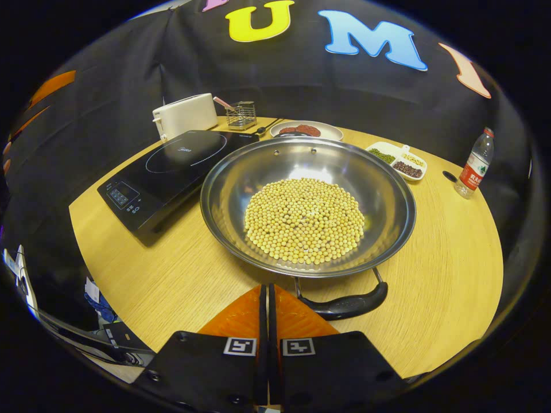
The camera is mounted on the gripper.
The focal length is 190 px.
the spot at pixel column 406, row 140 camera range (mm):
497
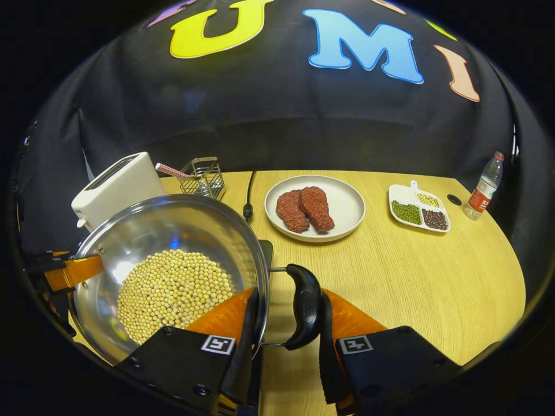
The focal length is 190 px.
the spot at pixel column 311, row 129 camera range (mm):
464
